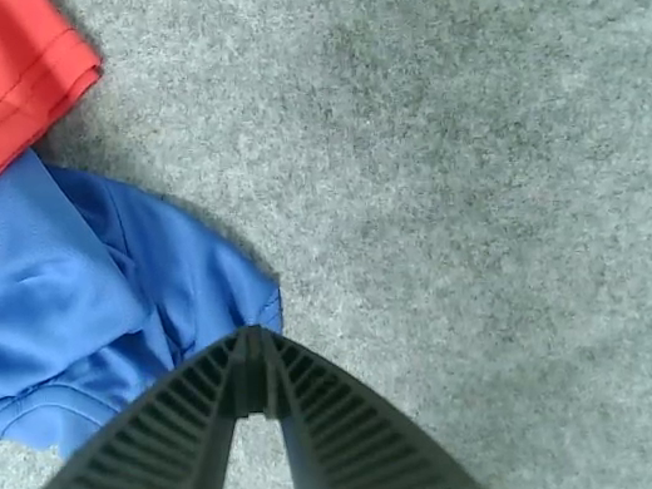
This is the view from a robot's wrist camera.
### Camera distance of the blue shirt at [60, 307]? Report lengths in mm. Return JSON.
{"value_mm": 211}

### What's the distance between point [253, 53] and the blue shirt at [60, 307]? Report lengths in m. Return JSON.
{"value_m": 0.130}

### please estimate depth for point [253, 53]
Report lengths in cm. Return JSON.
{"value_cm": 24.0}

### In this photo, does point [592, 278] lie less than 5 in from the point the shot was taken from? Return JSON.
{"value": false}

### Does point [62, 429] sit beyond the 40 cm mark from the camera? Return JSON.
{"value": false}

